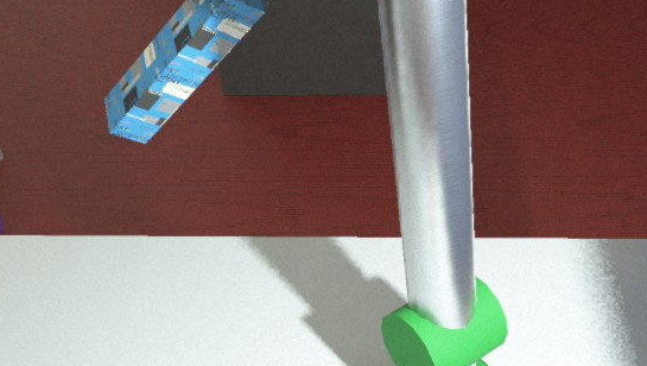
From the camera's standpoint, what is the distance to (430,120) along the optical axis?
0.483 metres

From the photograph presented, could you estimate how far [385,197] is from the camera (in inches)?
83.45

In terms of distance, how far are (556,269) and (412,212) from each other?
328mm

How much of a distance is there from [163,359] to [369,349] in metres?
0.193

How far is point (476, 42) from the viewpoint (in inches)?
111.80

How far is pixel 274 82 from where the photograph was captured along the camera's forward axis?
102.60 inches

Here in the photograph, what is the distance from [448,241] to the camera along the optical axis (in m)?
0.531

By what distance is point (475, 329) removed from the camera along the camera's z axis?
580mm

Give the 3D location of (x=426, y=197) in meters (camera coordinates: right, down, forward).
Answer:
(0.068, 0.010, 0.513)

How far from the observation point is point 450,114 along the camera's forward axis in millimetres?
484

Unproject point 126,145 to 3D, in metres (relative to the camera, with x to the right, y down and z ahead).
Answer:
(-0.593, -0.112, 2.459)

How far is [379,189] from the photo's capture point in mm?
2153
